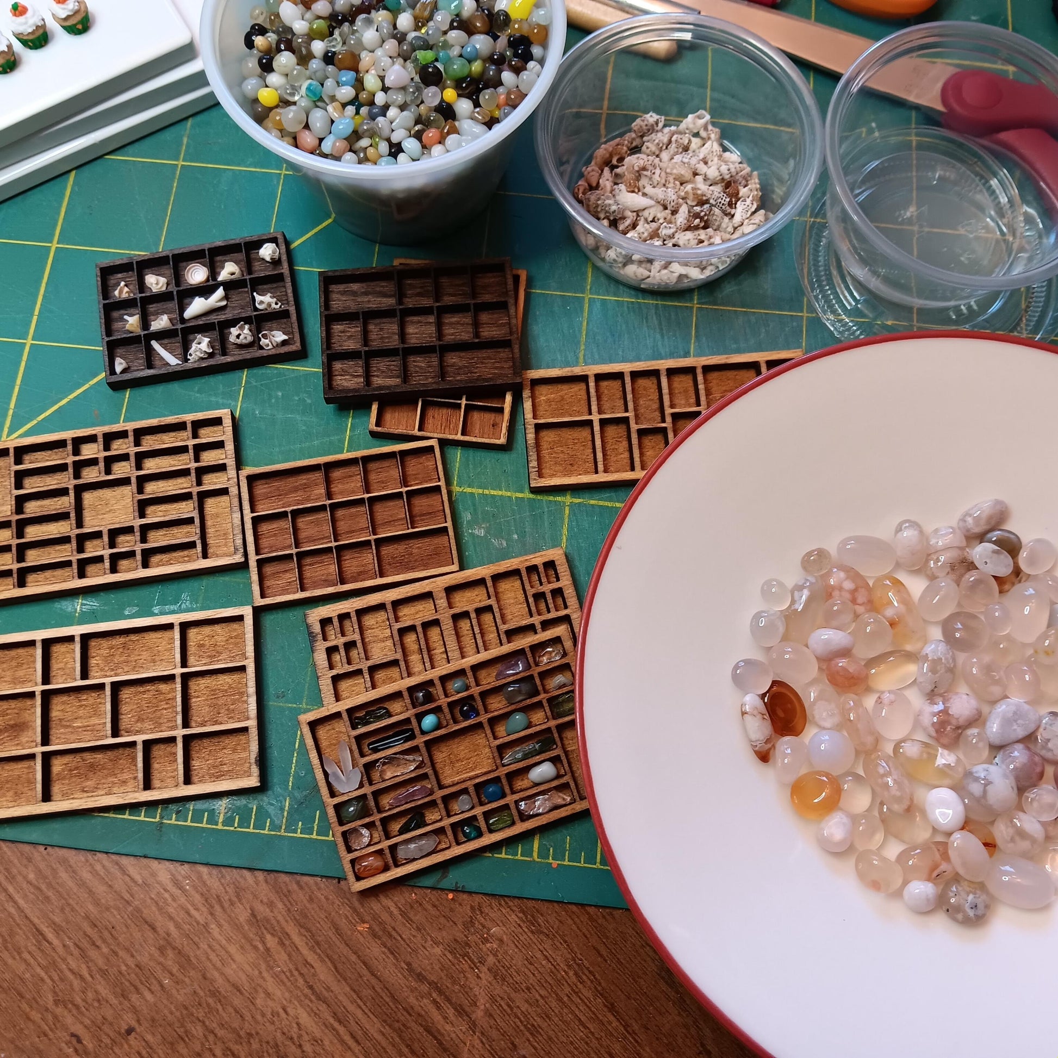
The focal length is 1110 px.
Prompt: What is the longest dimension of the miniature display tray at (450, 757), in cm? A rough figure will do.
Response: It's about 5 cm long.

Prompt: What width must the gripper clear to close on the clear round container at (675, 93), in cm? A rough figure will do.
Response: Somewhere near 6 cm.

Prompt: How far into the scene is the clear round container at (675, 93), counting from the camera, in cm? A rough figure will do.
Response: It's roughly 25 cm from the lens.

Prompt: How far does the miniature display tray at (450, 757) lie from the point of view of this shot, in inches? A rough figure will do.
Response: Roughly 9 in from the viewpoint.

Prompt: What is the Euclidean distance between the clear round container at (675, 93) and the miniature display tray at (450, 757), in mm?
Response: Around 154 mm.

